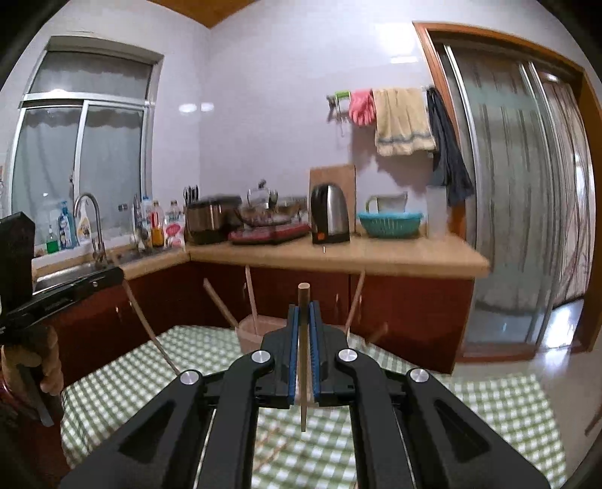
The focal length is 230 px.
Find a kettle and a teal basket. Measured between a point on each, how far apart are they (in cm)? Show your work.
Kettle: at (329, 212), depth ≈ 81.3 cm
Teal basket: at (389, 221), depth ≈ 83.2 cm
Difference across the image ≈ 23.7 cm
Depth difference = 83.2 - 81.3 = 1.9 cm
Distance = √(difference across the image² + depth difference²) = √(23.7² + 1.9²) = 23.8 cm
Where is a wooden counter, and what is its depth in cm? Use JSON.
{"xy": [339, 255], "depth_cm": 68.9}
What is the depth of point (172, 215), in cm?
117.6
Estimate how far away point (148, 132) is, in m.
1.201
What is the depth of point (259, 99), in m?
1.264
